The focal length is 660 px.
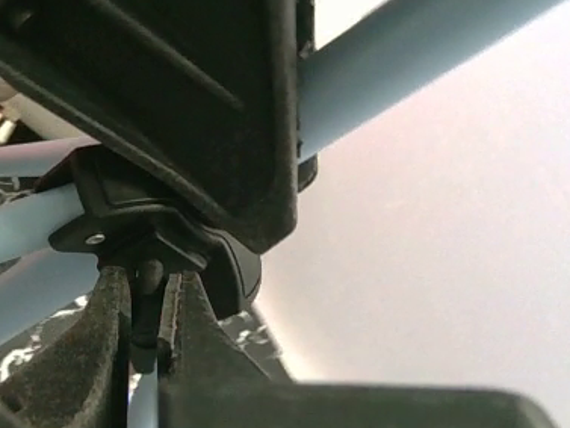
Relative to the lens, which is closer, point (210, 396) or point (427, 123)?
point (210, 396)

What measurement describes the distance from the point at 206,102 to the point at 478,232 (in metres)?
0.521

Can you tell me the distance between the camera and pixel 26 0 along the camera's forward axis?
111mm

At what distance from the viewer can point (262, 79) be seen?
0.123m

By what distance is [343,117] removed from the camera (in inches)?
5.40

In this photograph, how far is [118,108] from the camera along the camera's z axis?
12.7 cm

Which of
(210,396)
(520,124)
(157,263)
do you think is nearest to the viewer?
(210,396)

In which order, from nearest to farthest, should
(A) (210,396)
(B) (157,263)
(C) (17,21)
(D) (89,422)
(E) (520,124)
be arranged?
(A) (210,396) → (D) (89,422) → (C) (17,21) → (B) (157,263) → (E) (520,124)

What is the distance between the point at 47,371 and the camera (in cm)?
8.4

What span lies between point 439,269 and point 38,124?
0.382m

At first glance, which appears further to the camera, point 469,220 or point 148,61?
point 469,220

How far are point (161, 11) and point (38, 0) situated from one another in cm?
2.2

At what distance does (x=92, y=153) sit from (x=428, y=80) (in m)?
0.071

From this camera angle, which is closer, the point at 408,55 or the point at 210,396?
the point at 210,396

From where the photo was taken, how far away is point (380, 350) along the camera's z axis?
66.4cm

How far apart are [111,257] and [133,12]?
57mm

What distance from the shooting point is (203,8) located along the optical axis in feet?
0.377

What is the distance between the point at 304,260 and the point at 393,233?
0.308 ft

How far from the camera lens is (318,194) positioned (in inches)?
25.79

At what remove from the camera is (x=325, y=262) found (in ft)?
2.182

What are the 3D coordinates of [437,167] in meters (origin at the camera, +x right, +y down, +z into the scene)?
(0.133, -0.042, 0.613)

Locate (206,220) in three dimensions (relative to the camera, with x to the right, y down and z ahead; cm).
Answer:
(-1.8, 0.1, 14.8)

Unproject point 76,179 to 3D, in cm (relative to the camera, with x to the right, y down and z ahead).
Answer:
(-4.5, -0.7, 13.7)
